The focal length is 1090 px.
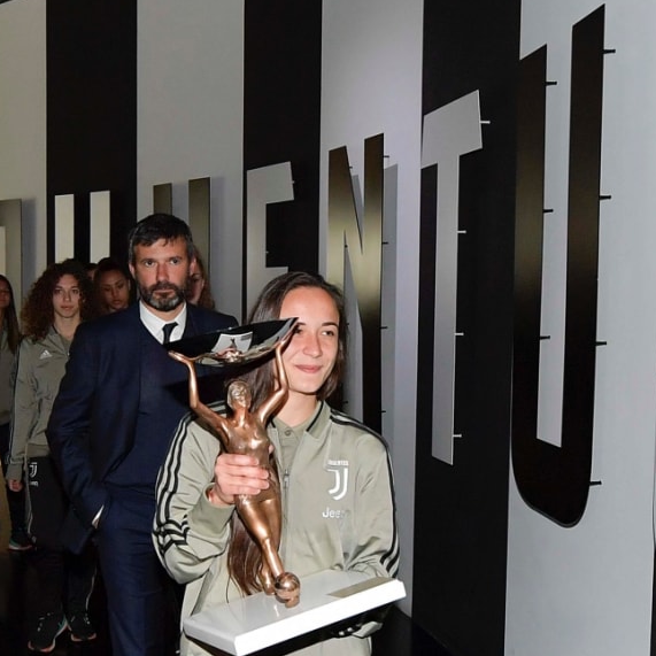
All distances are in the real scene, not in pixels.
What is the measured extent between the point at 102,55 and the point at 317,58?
300 cm

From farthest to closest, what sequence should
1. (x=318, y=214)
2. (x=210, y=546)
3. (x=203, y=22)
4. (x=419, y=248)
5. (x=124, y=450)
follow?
1. (x=203, y=22)
2. (x=318, y=214)
3. (x=419, y=248)
4. (x=124, y=450)
5. (x=210, y=546)

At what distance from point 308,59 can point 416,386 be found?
214 cm

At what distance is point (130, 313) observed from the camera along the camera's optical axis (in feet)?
10.6

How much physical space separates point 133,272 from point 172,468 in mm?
1385

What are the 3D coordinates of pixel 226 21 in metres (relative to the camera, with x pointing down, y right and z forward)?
(-1.98, -0.65, 6.99)

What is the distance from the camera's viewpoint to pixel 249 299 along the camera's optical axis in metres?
6.77

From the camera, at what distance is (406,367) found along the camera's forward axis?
507cm

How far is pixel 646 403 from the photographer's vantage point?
9.57 ft

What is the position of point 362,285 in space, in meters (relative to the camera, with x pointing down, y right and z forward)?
(-0.21, 0.17, 5.37)

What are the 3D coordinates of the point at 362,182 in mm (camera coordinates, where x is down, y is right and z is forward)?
(-734, 173, 5466)

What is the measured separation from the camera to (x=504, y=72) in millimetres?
4022

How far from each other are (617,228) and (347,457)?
57.4 inches

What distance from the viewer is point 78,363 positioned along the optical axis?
3169mm

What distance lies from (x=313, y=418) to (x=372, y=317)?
3.35 m

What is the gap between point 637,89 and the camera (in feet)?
9.76

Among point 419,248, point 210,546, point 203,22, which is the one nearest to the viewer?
point 210,546

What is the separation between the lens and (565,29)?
349 centimetres

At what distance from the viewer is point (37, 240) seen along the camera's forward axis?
921cm

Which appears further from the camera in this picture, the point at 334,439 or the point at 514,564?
the point at 514,564

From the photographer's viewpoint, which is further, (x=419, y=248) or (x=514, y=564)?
(x=419, y=248)

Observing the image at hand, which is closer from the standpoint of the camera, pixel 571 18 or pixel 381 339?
pixel 571 18

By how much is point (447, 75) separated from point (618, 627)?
245 cm
